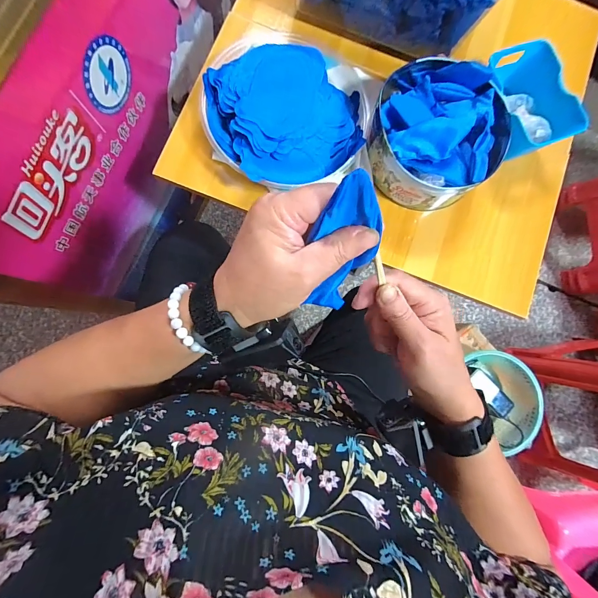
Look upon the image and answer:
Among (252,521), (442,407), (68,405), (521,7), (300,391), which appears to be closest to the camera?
(252,521)

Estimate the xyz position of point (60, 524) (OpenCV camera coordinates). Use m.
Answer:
(-0.117, 0.111, 0.152)

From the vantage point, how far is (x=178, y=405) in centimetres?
22.1

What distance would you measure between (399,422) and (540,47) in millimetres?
564

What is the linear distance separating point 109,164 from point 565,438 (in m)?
1.34

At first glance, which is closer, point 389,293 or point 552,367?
point 389,293

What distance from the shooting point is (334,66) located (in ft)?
1.59

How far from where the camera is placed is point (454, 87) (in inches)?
16.52

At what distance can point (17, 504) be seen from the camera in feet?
0.51

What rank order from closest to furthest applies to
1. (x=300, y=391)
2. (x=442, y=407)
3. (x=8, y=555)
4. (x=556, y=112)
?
(x=8, y=555) < (x=442, y=407) < (x=300, y=391) < (x=556, y=112)

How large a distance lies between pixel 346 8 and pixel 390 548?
0.63 meters

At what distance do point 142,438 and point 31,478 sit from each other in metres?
0.05

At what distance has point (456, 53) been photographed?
1.713 feet

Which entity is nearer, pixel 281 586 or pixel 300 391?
pixel 281 586

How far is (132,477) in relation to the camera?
0.17 m

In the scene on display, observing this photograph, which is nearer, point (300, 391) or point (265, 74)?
point (300, 391)

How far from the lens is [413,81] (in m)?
0.45

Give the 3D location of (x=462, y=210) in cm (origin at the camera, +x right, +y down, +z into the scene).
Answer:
(25.4, -13.7, 48.3)

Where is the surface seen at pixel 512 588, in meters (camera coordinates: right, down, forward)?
(0.144, 0.196, 0.210)

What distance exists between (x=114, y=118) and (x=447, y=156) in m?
0.48

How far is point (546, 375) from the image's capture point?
87.9 centimetres

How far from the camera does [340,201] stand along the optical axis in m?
0.19

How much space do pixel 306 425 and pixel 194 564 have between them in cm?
11.1
